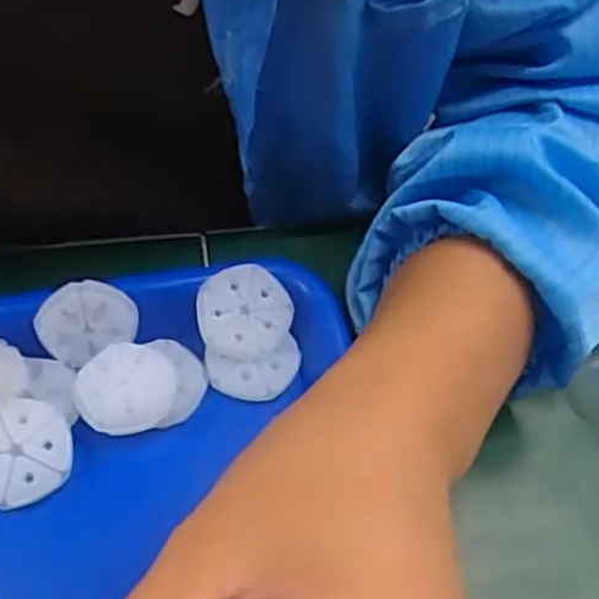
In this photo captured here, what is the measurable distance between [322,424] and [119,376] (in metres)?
0.10

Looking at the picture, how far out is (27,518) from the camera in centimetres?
30.1

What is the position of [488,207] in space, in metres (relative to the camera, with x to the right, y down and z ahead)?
(0.068, -0.033, 0.280)

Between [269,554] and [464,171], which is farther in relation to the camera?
[464,171]

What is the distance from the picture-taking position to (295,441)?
0.23 meters

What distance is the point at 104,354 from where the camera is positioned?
314 millimetres

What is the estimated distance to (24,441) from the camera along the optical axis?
0.968ft

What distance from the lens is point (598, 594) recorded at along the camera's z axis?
305 mm

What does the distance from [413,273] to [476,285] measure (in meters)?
0.03

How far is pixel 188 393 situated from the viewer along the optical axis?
31.6cm

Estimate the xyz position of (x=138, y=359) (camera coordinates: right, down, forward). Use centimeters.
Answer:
(-6.4, 2.4, 31.6)

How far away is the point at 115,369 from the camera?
31.0 cm

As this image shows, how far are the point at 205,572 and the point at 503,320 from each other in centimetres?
13.8

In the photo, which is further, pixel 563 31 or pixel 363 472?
pixel 563 31

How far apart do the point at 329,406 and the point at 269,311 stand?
88 millimetres

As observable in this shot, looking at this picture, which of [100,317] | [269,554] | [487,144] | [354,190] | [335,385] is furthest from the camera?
[354,190]

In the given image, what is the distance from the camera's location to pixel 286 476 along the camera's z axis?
0.22 m

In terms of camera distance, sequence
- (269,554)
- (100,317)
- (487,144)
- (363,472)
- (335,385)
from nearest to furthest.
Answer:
(269,554) → (363,472) → (335,385) → (487,144) → (100,317)

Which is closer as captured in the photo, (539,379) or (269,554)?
(269,554)

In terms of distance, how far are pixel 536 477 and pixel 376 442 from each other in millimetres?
141

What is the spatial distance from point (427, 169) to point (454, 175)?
0.036 ft

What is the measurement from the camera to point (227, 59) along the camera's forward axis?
11.11 inches

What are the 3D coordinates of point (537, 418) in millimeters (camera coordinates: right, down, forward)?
(105, 52, 344)
